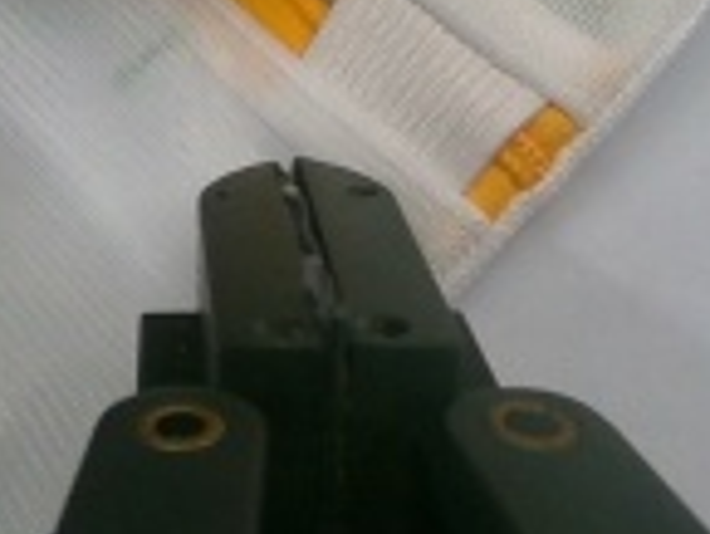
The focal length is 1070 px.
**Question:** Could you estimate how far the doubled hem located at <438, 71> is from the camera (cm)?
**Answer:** 10.0

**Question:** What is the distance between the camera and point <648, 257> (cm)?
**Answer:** 11.3

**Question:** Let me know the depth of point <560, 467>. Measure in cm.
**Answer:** 6.5

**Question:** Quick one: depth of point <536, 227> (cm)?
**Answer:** 10.3

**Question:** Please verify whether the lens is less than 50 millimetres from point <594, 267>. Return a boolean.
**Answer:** False

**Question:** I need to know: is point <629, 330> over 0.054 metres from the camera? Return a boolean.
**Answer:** True

